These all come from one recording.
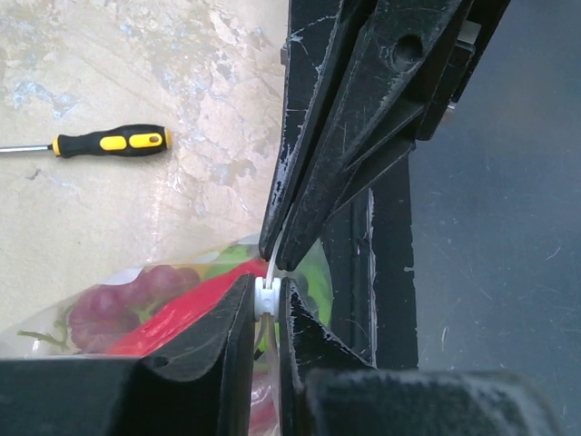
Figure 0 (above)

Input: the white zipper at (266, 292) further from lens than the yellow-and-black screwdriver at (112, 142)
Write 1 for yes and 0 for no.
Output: 0
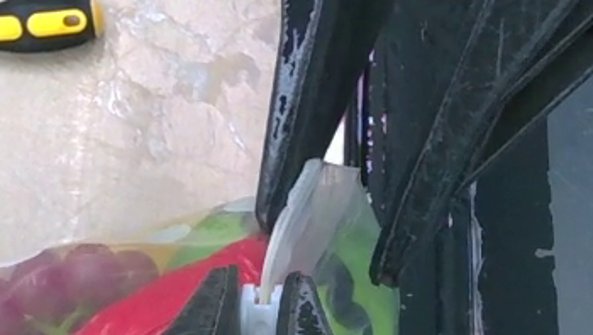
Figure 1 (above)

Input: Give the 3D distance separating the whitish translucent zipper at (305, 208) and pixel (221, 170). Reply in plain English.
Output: Straight-line distance, the whitish translucent zipper at (305, 208) to pixel (221, 170): 26 centimeters.
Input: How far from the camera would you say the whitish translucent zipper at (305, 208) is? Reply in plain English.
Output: The distance from the camera to the whitish translucent zipper at (305, 208) is 14 centimeters.
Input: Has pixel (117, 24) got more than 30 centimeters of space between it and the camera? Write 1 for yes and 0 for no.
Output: 1
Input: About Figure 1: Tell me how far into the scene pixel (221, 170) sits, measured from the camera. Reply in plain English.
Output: The distance from the camera to pixel (221, 170) is 40 centimeters.
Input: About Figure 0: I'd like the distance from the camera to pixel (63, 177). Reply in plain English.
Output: Measured from the camera, pixel (63, 177) is 36 centimeters away.
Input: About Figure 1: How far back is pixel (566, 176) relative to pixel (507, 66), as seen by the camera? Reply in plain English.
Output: The difference in camera distance, pixel (566, 176) minus pixel (507, 66), is 31 centimeters.
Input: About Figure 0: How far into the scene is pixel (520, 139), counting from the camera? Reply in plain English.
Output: By my estimate, pixel (520, 139) is 52 centimeters from the camera.
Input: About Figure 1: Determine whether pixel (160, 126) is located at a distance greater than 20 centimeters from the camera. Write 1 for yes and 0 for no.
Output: 1
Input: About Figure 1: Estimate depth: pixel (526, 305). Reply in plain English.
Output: In camera coordinates, pixel (526, 305) has a depth of 41 centimeters.
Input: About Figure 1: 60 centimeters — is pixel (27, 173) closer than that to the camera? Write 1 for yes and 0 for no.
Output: 1
